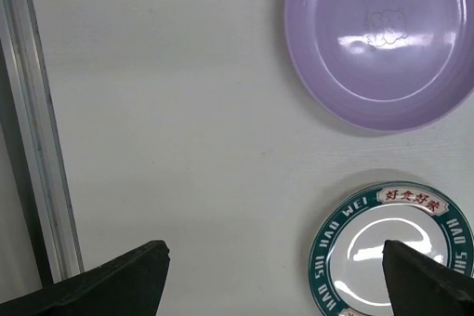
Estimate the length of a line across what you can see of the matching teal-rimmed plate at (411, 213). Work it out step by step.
Real span ≈ 17.7 cm
Edges: (321, 311), (452, 201)
Span in pixels = √((452 − 321)² + (311 − 201)²) = 171 px
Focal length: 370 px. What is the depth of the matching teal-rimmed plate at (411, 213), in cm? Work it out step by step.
Depth = focal length × real span / span in pixels = 370 × 17.7 / 171 = 38.3 cm
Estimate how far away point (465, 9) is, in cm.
33.7
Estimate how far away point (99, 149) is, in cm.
35.5
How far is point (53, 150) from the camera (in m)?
0.357
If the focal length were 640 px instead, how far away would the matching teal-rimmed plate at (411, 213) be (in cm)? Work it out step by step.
Depth = focal length × real span / span in pixels = 640 × 17.7 / 171 = 66.2 cm
